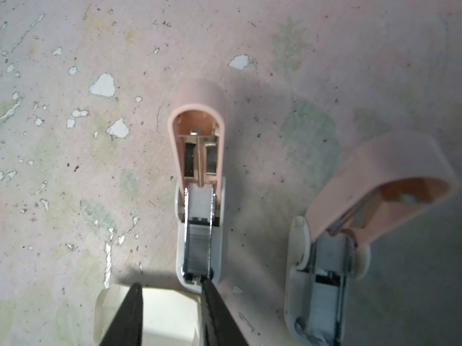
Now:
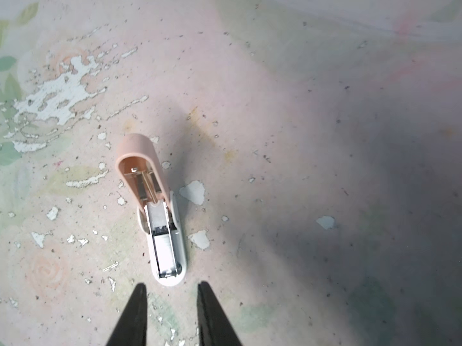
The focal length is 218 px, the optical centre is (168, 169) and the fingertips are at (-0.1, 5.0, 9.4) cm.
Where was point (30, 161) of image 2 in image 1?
out of view
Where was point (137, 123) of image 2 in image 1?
[40, 42]
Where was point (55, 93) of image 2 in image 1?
out of view
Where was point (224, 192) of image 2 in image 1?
[132, 74]
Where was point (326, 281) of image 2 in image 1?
[253, 122]
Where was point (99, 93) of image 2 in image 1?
[0, 30]
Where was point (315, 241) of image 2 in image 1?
[233, 86]
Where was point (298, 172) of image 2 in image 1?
[201, 24]
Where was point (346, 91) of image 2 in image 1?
out of view
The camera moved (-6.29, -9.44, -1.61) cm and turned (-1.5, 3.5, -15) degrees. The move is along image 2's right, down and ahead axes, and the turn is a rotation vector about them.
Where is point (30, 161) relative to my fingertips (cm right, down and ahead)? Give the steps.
In image 1: out of view, so can't triangulate
Depth ≈ 20.3 cm
Right of the camera ≈ -13.0 cm
Down from the camera ≈ -0.7 cm
Offset = (right, down, depth) - fingertips = (-13.0, -0.7, 20.3) - (-0.1, 5.0, 9.4) = (-12.9, -5.7, 10.9) cm
Between the fingers? no
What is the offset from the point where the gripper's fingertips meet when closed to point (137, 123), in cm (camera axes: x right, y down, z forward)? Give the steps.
In image 1: (40, 42)
Lens distortion: small
Corrected for the turn = (40, 42) rotated by (1.5, -3.5, 15) degrees = (60, -3)
Shift in y = -3 - 123 = -126 px
Pixels from centre = -3 - 169 = -172 px
Depth = (focal length * move down - pixels from centre * move ahead) / shift = (218 * (-9.44) - (-172) * (-1.61)) / (-126) = (-2057.92 - 276.92) / (-126) = -2334.84 / (-126) = 18.5 cm
Right of the camera ≈ -2.6 cm
Down from the camera ≈ -3.7 cm
Offset = (right, down, depth) - fingertips = (-2.6, -3.7, 18.5) - (-0.1, 5.0, 9.4) = (-2.5, -8.7, 9.1) cm
Between the fingers? no
